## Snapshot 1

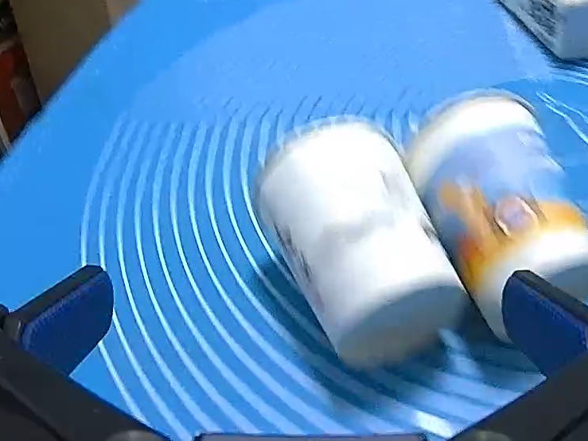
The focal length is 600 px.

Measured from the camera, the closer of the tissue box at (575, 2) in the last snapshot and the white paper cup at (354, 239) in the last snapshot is the white paper cup.
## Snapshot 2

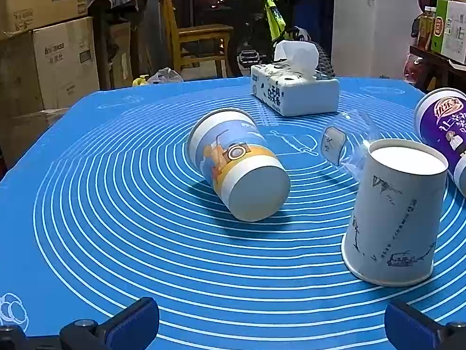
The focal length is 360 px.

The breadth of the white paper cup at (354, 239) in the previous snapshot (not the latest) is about 5 centimetres.
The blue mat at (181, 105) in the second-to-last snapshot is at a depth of 38 centimetres.
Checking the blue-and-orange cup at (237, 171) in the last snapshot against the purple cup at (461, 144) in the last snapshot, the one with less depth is the blue-and-orange cup.
